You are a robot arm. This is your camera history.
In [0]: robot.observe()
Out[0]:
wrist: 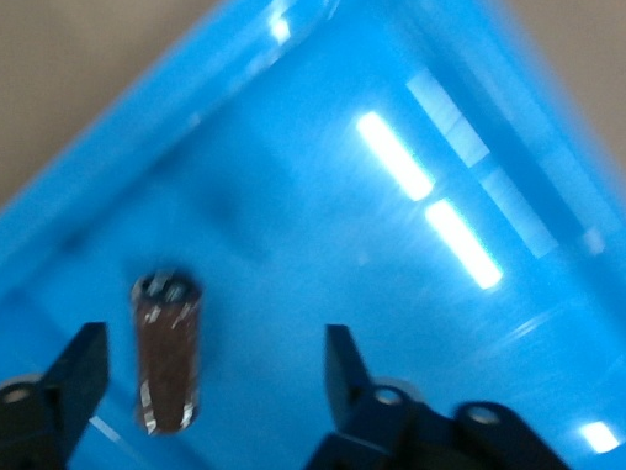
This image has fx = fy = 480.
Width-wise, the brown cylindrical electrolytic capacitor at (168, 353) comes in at 2.4 cm.
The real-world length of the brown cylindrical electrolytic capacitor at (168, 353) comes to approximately 6.7 cm.
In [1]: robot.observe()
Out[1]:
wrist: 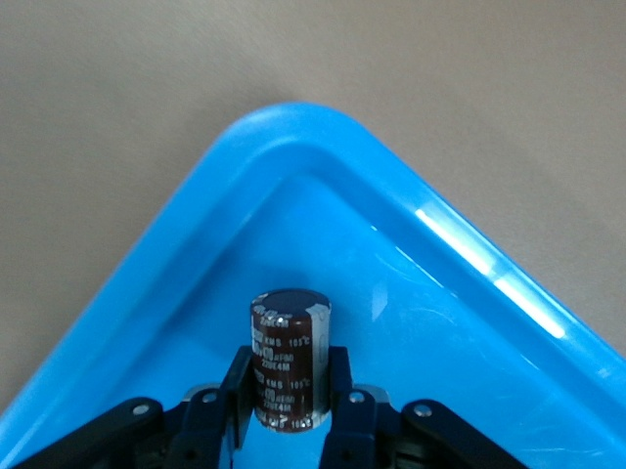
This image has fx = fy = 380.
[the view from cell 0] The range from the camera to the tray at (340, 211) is 19.4 cm.
